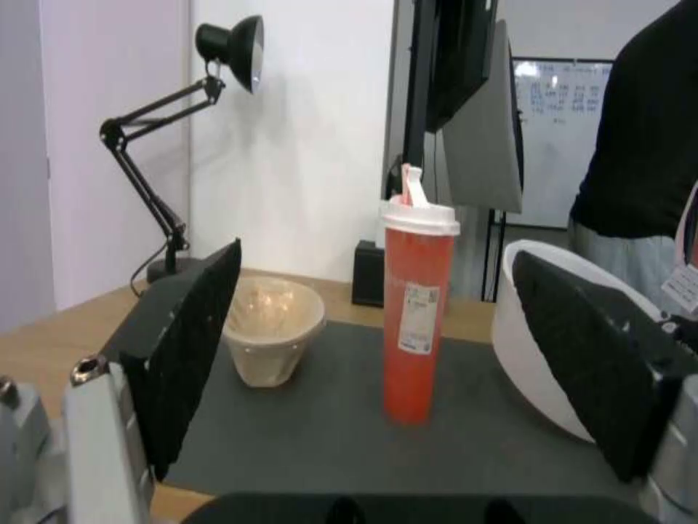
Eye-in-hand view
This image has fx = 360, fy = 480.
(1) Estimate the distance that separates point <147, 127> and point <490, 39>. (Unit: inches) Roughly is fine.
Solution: About 31 inches.
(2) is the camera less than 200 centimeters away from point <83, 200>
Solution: Yes.
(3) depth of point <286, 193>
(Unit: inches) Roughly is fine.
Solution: About 37 inches.
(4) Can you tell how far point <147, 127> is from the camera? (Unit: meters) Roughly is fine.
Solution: About 0.78 meters.
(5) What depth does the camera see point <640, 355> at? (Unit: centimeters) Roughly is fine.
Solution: About 8 centimeters.
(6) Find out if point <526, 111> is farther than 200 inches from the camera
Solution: No.
